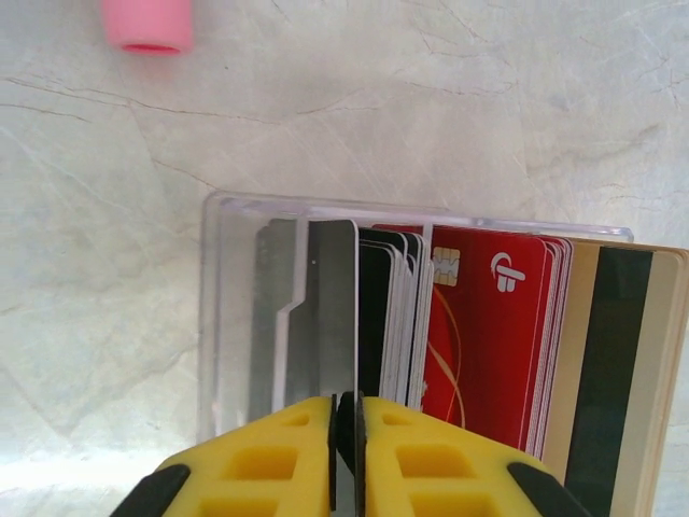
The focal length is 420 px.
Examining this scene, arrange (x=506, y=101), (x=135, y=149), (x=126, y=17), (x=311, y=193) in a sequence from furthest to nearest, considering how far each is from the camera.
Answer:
1. (x=506, y=101)
2. (x=311, y=193)
3. (x=135, y=149)
4. (x=126, y=17)

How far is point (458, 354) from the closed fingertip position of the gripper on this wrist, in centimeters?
4.5

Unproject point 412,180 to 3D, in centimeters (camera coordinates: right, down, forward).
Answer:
(2.9, -3.1, 16.6)

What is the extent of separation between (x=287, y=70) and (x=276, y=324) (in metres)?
0.087

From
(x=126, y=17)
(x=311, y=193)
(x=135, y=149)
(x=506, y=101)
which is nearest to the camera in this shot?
(x=126, y=17)

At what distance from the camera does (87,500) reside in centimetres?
13.5

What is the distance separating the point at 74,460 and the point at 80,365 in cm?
3.1

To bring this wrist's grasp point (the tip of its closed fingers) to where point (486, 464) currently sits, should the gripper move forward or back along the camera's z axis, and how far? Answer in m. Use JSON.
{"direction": "back", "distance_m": 0.030}

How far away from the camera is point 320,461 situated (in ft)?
0.212

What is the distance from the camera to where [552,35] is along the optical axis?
0.185 meters

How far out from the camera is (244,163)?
13.9cm

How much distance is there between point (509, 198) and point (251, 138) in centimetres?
11.7

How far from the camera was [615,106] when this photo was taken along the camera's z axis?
0.207m

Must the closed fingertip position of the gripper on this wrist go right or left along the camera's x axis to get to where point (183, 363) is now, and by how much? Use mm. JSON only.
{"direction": "left", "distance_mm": 54}

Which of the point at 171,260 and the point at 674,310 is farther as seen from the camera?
the point at 171,260

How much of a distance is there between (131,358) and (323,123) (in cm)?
10.1

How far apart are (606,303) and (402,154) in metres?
0.087

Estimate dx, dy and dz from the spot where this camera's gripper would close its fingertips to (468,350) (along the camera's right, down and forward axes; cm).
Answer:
(3.5, -0.9, 2.7)

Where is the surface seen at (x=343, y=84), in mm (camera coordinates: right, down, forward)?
(2, -62, 149)

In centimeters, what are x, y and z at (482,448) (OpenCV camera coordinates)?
(2.3, 3.0, 6.7)

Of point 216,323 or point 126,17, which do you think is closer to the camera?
point 126,17

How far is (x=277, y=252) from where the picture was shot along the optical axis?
148 millimetres

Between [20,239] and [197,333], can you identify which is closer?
[20,239]

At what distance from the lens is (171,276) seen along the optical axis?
0.445 feet

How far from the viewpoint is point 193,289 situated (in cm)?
13.9

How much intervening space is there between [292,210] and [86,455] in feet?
0.338

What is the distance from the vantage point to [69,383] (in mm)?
128
